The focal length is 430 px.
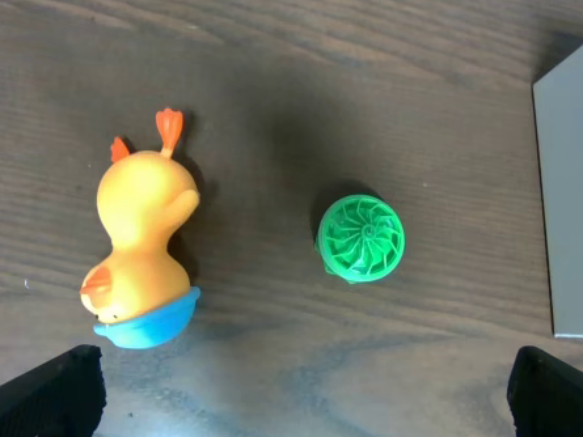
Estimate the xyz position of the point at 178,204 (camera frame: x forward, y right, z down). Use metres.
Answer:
(0.227, -0.060, -0.007)

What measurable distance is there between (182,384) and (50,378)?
176mm

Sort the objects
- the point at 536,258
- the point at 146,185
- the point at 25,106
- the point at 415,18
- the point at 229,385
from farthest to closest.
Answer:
1. the point at 415,18
2. the point at 536,258
3. the point at 25,106
4. the point at 229,385
5. the point at 146,185

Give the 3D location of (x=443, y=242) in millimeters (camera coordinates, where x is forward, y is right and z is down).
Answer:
(281, 101, 16)

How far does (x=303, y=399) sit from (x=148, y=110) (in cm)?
20.3

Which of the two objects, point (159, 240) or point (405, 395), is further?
point (405, 395)

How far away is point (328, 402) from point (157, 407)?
0.097 metres

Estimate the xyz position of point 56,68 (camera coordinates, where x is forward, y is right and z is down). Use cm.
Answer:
(27.5, -15.1, -9.6)

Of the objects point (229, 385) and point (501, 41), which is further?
point (501, 41)

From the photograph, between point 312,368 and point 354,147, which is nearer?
point 312,368

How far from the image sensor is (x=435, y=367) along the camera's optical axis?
261 mm

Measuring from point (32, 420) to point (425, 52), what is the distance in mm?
320

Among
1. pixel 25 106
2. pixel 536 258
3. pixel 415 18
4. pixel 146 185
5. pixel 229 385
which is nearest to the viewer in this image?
pixel 146 185

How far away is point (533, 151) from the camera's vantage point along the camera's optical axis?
306mm

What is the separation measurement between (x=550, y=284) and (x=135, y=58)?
0.318 meters

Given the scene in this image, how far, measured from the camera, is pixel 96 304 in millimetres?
204

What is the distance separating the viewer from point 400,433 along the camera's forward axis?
24.9 cm

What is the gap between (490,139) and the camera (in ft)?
0.994

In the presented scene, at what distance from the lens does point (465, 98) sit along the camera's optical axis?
0.308m

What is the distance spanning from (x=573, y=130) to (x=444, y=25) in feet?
0.401

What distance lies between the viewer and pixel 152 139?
0.272m

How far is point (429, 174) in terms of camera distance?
291mm

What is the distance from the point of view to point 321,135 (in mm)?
287
